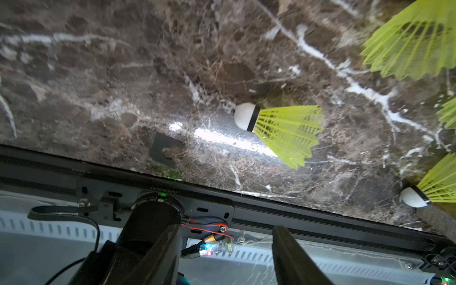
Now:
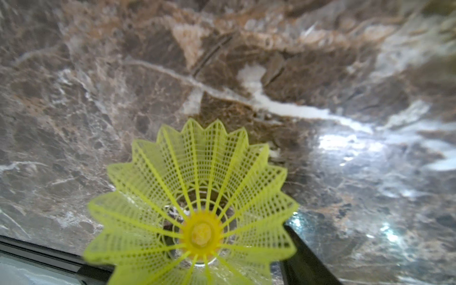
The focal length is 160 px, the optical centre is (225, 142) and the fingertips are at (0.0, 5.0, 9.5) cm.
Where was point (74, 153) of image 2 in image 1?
[170, 42]
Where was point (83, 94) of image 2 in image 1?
[210, 4]
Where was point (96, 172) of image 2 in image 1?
[181, 63]
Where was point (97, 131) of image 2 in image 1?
[203, 31]
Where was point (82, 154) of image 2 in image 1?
[178, 44]
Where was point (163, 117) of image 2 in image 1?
[253, 35]
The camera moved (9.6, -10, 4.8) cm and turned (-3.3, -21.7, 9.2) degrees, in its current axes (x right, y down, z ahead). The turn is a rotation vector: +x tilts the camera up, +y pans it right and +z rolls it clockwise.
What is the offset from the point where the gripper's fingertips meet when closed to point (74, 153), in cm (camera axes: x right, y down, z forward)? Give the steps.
In image 1: (170, 42)
Lens distortion: small
Without the rotation = (170, 42) rotated by (3.3, 21.7, -9.2) degrees = (216, 42)
Shift in x = 216 - 74 = 142 px
Pixels from centre = 216 - 225 = -9 px
Depth = (focal length * move right - pixels from centre * move ahead) / shift = (160 * 9.6 - (-9) * 4.8) / 142 = (1536 - (-43.2)) / 142 = 1579.2 / 142 = 11.1 cm
Right of the camera = (x - centre x) * depth / focal length = (74 - 225) * 11.1 / 160 = -10.5 cm
Down from the camera = (y - centre y) * depth / focal length = (153 - 142) * 11.1 / 160 = 0.8 cm
Offset = (right, down, depth) - fingertips = (-10.5, 0.8, 11.1) - (0.0, 5.0, 9.5) = (-10.5, -4.2, 1.6) cm
Between the fingers? no
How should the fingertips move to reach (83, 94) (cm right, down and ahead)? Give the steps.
In image 1: (210, 4)
Lens distortion: small
Without the rotation = (210, 4) rotated by (3.3, 21.7, -9.2) degrees = (248, -15)
Shift in x = 248 - 83 = 165 px
Pixels from centre = 248 - 225 = 23 px
Depth = (focal length * move right - pixels from centre * move ahead) / shift = (160 * 9.6 - 23 * 4.8) / 165 = (1536 - 110.4) / 165 = 1425.6 / 165 = 8.6 cm
Right of the camera: about -7.7 cm
Down from the camera: about -2.4 cm
Offset = (right, down, depth) - fingertips = (-7.7, -2.4, 8.6) - (0.0, 5.0, 9.5) = (-7.7, -7.4, -0.9) cm
Between the fingers? no
